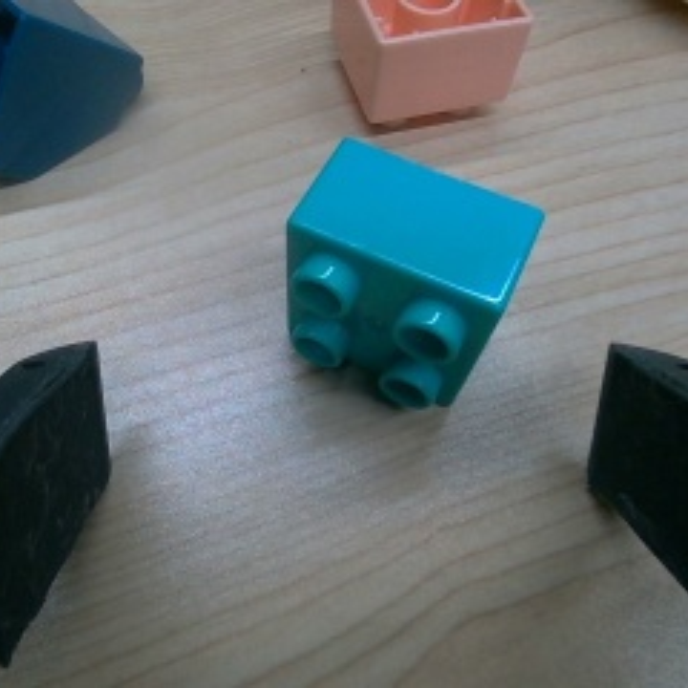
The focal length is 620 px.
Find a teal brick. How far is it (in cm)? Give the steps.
Location: (411, 288)
Opposite edges: (287, 229), (497, 320)
Size in the image = √((497 - 287)² + (320 - 229)²) = 229 px
True size ≈ 3.1 cm
Depth = focal length · true size / size in the image = 620 · 3.1 / 229 = 8.4 cm
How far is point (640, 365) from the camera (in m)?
0.079
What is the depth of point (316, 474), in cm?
10.3
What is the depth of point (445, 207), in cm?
8.8
